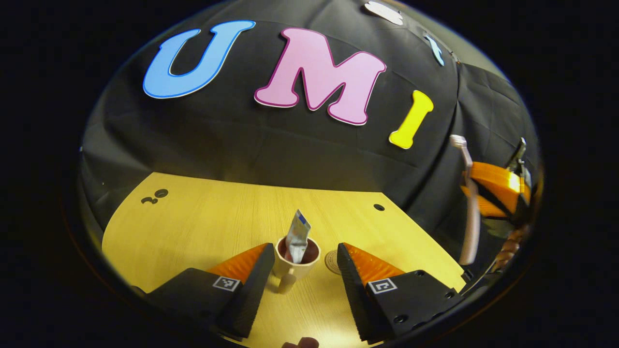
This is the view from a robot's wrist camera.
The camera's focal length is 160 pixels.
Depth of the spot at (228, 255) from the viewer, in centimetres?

around 26.5 centimetres

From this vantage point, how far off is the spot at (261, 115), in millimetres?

around 373 millimetres

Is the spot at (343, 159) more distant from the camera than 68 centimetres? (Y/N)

N

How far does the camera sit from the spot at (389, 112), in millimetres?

around 444 millimetres

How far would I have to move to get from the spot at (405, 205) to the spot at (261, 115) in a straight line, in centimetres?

around 92.6 centimetres

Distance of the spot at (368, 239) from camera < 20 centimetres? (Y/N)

N

